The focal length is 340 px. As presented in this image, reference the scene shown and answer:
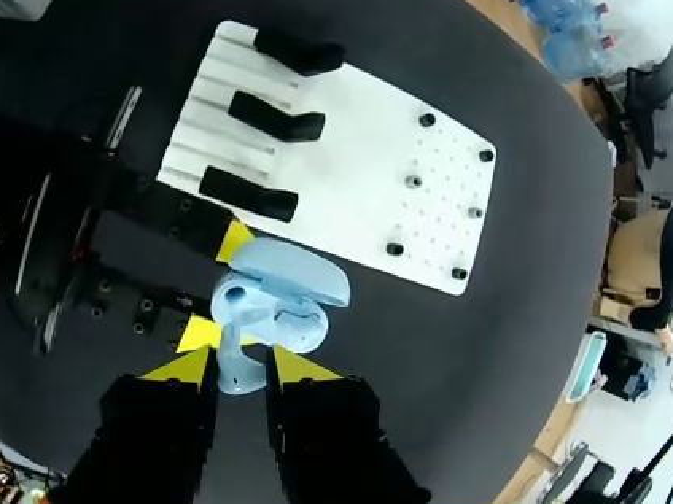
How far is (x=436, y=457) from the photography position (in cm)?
35.9

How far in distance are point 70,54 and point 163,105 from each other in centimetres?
10.7

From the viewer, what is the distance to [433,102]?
0.972 ft

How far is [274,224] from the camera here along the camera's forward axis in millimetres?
252

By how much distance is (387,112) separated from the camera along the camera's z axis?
0.900ft

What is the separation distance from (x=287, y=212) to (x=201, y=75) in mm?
129

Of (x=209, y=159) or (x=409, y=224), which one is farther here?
(x=409, y=224)

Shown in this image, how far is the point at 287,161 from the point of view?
0.818 feet

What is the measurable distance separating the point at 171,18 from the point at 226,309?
25.2cm

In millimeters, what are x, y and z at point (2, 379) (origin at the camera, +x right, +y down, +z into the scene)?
(-303, 136, 183)

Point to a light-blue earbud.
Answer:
[237, 369]

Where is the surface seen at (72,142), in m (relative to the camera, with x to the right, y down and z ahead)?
(-0.103, -0.044, 0.098)

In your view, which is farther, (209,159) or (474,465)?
(474,465)

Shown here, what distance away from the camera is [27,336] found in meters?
0.192

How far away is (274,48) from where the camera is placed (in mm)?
214

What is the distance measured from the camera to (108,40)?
19.2 cm

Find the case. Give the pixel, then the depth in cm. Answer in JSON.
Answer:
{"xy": [280, 294], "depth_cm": 13.0}

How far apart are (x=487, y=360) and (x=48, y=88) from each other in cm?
52.7

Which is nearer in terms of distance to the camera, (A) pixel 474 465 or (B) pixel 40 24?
(B) pixel 40 24
